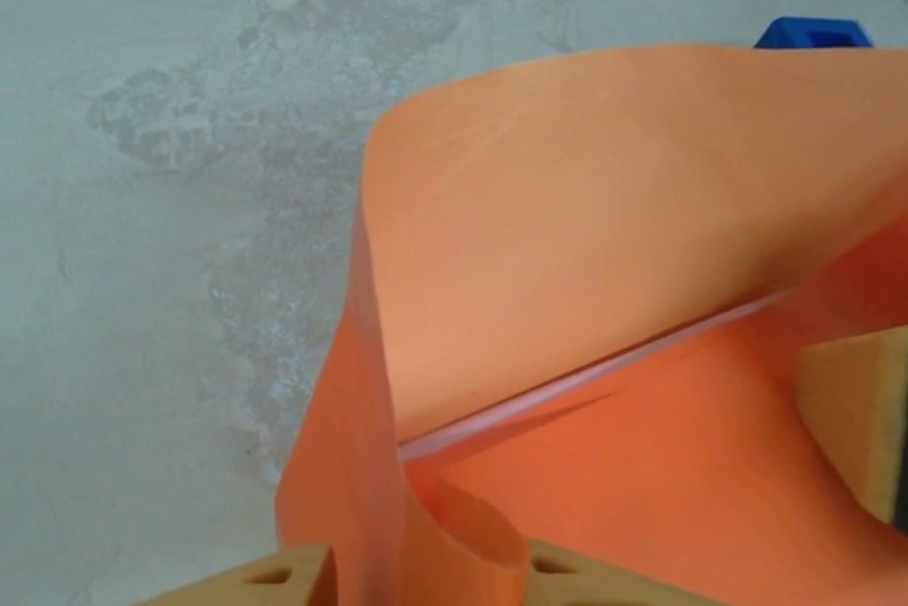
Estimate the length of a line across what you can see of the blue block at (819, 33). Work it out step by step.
True size ≈ 5.9 cm
Opposite edges: (764, 33), (865, 33)
Size in pixels = 865 - 764 = 101 px
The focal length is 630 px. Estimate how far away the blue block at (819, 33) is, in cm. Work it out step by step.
Depth = focal length × true size / size in pixels = 630 × 5.9 / 101 = 36.8 cm
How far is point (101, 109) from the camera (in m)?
0.35
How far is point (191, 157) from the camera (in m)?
0.34
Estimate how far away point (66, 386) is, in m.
0.27
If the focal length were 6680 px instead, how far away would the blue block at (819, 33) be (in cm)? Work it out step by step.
Depth = focal length × true size / size in pixels = 6680 × 5.9 / 101 = 390.2 cm
